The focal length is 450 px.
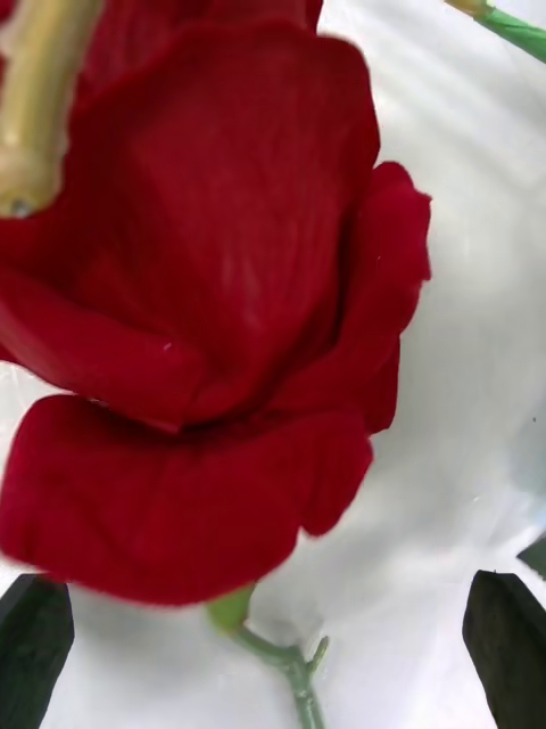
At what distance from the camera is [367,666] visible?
0.124m

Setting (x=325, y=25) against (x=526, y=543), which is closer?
(x=325, y=25)

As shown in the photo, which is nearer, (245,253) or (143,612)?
(245,253)

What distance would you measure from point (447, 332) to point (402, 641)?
0.286ft

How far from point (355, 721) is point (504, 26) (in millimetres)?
184

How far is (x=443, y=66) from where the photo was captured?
0.104m

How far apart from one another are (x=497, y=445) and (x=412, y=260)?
8.2 cm

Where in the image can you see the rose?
[205,296]

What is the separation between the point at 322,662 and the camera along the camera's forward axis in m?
0.122

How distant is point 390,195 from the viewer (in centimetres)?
6.4

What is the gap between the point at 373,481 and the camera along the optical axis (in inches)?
4.58

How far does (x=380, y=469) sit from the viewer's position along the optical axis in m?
0.116

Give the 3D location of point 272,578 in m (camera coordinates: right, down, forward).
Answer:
(0.000, 0.056, 0.117)

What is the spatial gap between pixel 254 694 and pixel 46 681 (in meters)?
0.058

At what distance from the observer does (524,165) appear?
0.110 m

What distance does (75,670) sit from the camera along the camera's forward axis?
4.46 inches

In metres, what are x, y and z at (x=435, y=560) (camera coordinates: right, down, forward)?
(0.045, 0.054, 0.122)
